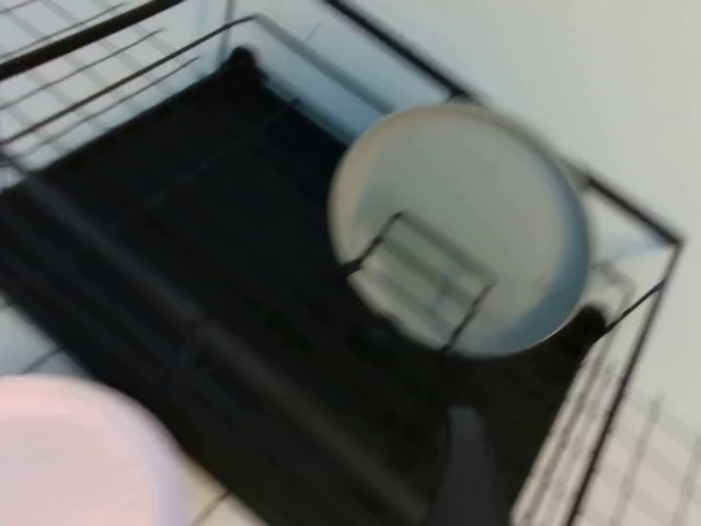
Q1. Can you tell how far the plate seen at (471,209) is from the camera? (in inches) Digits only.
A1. 20.1

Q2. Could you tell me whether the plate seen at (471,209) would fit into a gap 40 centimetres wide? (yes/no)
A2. yes

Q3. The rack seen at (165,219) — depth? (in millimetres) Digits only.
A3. 500

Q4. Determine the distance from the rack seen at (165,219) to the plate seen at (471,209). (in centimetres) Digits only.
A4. 23.3

